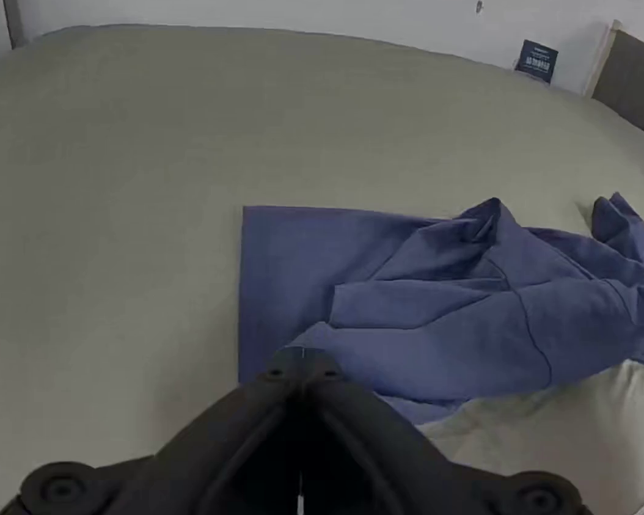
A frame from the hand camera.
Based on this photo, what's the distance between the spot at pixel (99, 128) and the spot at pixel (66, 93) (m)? 0.191m
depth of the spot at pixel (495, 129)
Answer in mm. 555mm
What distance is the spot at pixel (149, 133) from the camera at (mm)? 392mm
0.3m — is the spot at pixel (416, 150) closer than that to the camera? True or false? false
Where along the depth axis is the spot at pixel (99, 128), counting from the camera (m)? 0.388m
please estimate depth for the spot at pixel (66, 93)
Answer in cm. 45.1cm
